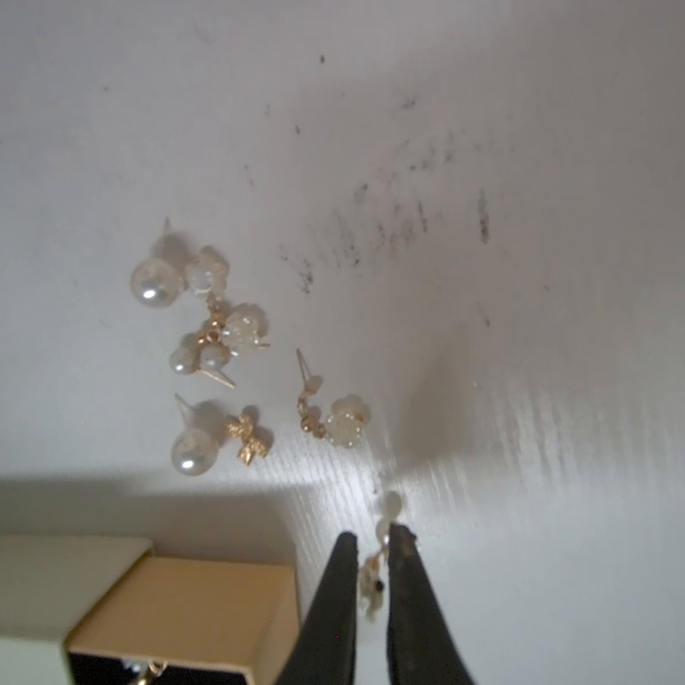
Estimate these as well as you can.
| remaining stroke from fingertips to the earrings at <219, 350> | 3.7 cm |
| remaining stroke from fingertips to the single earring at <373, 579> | 1.6 cm |
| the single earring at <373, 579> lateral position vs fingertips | right 0.4 cm |
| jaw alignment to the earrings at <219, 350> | left 4.2 cm, then up 3.5 cm |
